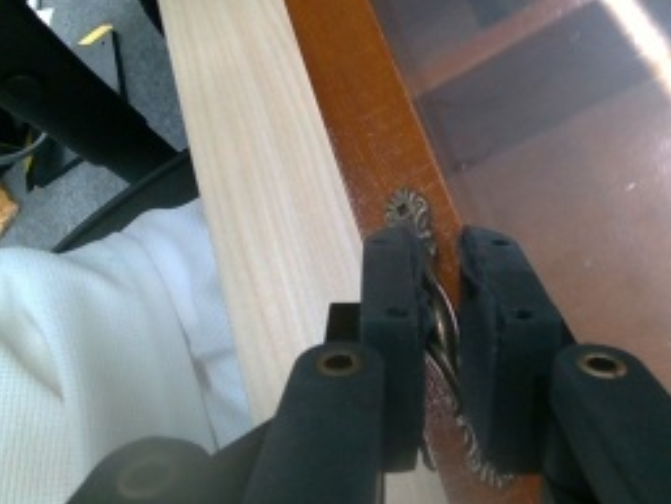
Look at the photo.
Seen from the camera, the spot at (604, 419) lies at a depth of 2.5 inches.
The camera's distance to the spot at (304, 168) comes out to 8.6 inches.
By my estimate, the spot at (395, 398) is 3.3 inches from the camera.
